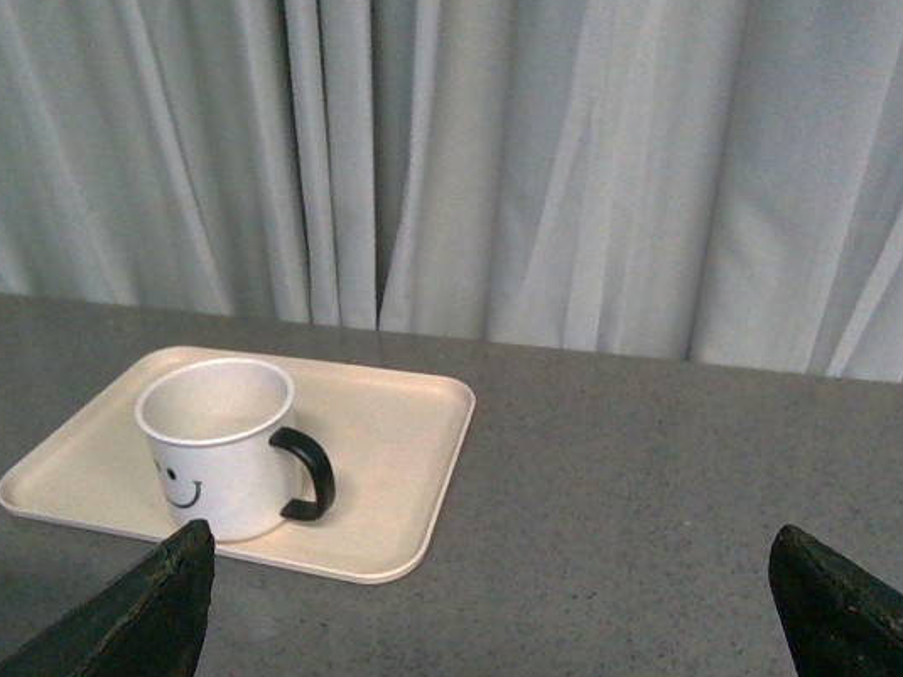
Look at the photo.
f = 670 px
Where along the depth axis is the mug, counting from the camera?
approximately 453 mm
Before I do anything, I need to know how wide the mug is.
approximately 87 mm
